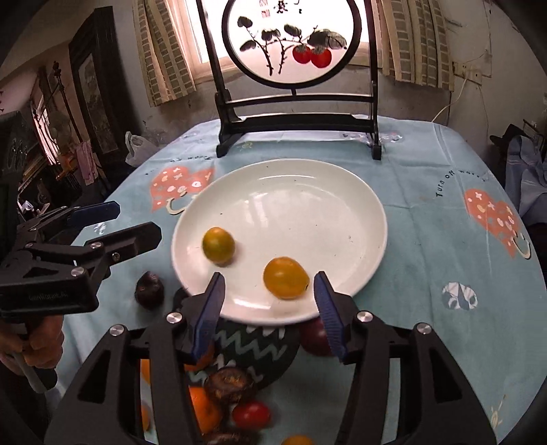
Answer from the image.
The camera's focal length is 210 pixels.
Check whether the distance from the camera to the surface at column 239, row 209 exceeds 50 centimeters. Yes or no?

no

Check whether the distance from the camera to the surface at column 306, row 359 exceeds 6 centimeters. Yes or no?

yes

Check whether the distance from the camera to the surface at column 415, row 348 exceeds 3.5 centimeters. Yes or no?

yes

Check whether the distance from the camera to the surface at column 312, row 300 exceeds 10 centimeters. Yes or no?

yes

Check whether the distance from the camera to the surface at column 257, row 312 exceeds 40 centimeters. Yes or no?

no

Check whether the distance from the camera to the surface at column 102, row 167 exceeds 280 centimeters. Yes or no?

no

